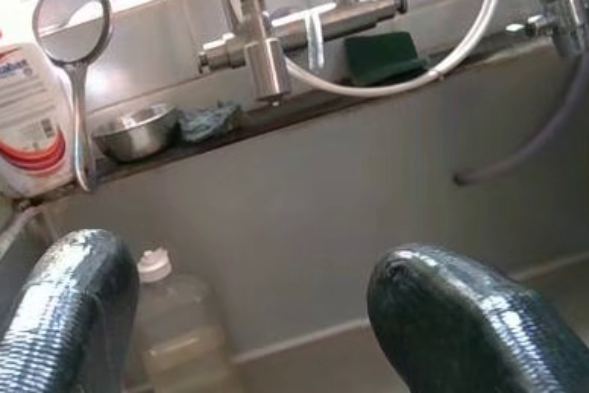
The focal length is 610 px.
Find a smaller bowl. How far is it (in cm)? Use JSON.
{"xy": [140, 134], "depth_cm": 54.3}
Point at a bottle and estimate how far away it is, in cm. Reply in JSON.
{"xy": [179, 336], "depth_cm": 53.4}
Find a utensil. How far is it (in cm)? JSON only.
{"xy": [72, 15], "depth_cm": 55.8}
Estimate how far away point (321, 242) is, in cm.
58.2
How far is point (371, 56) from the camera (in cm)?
57.0
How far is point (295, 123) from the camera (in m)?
0.54
